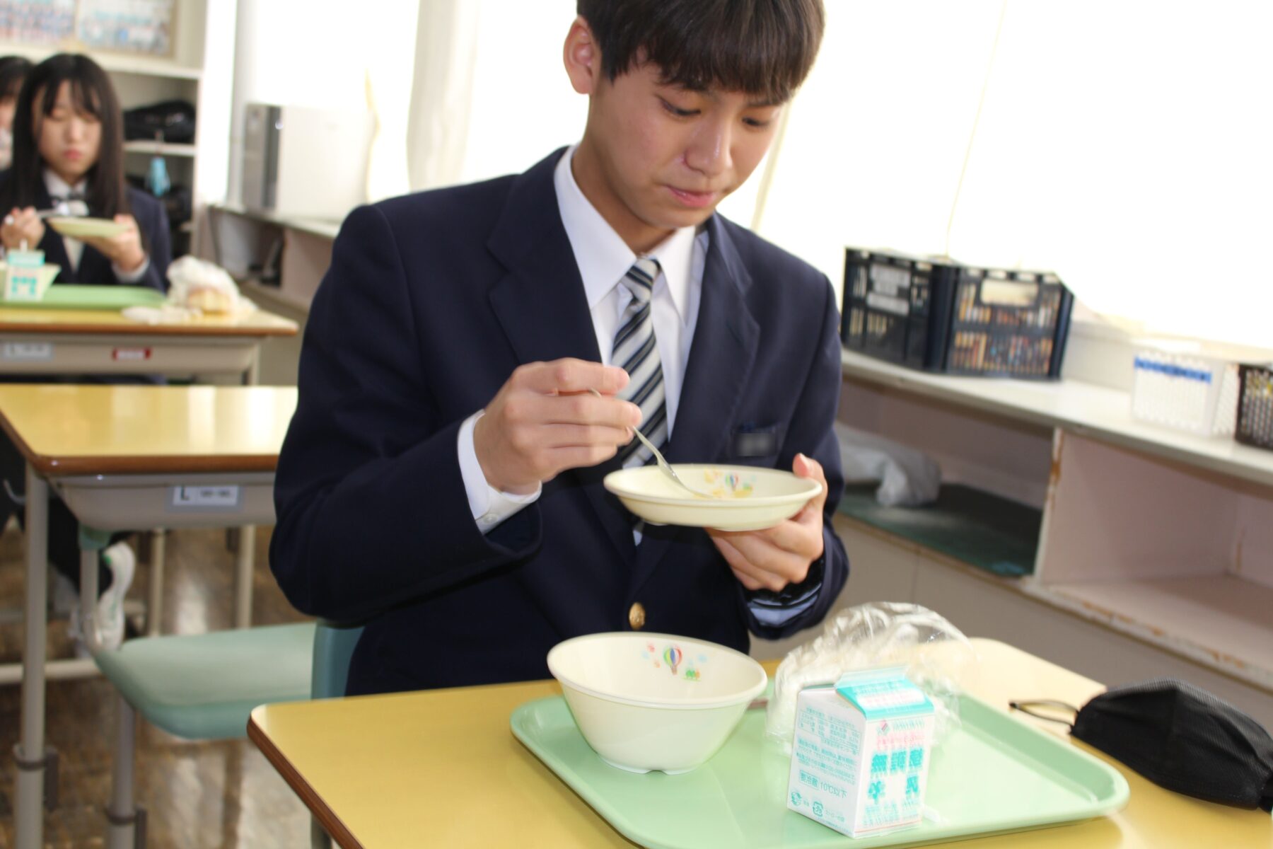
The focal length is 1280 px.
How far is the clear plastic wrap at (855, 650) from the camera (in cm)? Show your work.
Edges: (774, 675), (967, 673)
Real size ≈ 17.6 cm
Apparent size = √((967 − 774)² + (675 − 673)²) = 193 px
Distance = focal length × real size / apparent size = 1280 × 17.6 / 193 = 116.7 cm
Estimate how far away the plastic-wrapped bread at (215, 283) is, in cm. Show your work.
Edges: (167, 275), (255, 306)
Real size ≈ 24.9 cm
Apparent size = √((255 − 167)² + (306 − 275)²) = 93 px
Distance = focal length × real size / apparent size = 1280 × 24.9 / 93 = 342.7 cm
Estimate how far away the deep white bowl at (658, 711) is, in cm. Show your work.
Edges: (548, 668), (767, 677)
Real size ≈ 16.4 cm
Apparent size = √((767 − 548)² + (677 − 668)²) = 219 px
Distance = focal length × real size / apparent size = 1280 × 16.4 / 219 = 95.9 cm
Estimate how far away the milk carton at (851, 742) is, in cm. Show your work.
Edges: (860, 671), (860, 837)
Real size ≈ 11.7 cm
Apparent size = 837 − 671 = 166 px
Distance = focal length × real size / apparent size = 1280 × 11.7 / 166 = 90.2 cm
